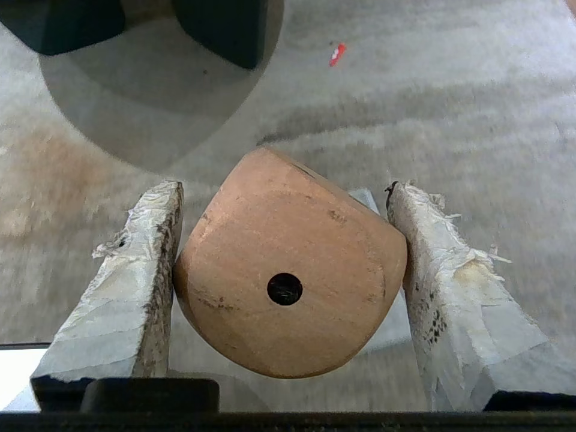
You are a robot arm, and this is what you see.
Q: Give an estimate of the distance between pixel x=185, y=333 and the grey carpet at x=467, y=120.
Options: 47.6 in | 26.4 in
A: 26.4 in
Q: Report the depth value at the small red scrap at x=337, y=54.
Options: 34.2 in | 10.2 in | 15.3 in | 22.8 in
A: 34.2 in
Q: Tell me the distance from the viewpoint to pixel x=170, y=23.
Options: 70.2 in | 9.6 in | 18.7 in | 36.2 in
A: 36.2 in
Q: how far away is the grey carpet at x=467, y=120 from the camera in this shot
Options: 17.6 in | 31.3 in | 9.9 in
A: 31.3 in
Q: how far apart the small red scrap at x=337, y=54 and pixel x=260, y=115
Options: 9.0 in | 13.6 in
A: 9.0 in
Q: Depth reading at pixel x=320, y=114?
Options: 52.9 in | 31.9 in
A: 31.9 in
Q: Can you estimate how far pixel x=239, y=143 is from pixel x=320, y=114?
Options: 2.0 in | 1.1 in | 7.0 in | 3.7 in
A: 7.0 in
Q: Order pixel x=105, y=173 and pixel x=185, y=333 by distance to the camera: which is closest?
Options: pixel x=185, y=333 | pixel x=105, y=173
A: pixel x=185, y=333
